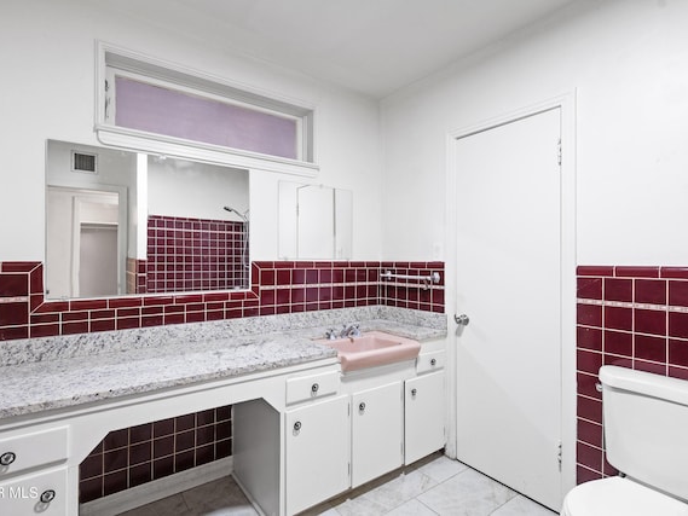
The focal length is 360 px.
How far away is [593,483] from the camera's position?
1374 mm

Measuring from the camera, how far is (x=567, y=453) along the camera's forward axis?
1776mm

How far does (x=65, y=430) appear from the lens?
120 cm

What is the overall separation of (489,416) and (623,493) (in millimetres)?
812

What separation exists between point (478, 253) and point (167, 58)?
202cm

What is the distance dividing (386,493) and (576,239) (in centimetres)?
163

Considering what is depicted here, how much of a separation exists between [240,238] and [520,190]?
1.60 meters

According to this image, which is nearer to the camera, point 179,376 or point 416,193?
point 179,376

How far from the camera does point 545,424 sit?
6.11ft

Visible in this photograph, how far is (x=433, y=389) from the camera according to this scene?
225cm

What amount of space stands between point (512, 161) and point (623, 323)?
3.14 feet

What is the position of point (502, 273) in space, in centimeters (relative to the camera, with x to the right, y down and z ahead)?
(88, 9, 205)

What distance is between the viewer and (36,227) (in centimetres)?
160

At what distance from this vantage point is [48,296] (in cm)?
161

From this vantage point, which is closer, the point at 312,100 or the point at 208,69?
the point at 208,69

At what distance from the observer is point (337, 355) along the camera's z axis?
6.08ft

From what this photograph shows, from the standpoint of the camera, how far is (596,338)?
169cm

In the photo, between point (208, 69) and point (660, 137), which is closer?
point (660, 137)

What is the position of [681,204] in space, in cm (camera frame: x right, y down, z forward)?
(134, -21, 146)

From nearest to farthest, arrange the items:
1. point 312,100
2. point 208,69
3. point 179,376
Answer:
point 179,376, point 208,69, point 312,100

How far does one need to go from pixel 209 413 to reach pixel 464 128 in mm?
2264

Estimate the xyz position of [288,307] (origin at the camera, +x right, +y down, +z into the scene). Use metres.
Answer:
(-0.36, 0.32, 2.34)

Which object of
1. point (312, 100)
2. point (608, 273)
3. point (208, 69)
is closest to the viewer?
point (608, 273)
